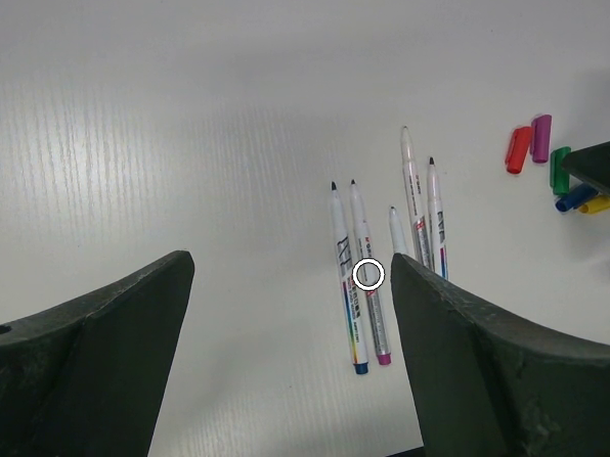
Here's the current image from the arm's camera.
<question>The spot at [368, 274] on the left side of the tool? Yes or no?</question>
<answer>no</answer>
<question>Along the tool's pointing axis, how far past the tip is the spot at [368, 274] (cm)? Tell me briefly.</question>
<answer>7.0 centimeters forward.</answer>
